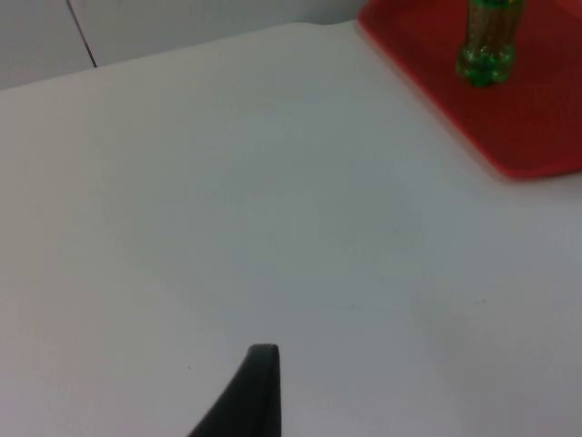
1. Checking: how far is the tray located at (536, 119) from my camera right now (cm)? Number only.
58
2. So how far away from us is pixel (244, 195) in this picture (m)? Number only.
0.55
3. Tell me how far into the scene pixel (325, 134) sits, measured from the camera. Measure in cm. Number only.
60
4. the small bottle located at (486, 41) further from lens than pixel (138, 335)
yes
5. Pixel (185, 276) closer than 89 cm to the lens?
yes
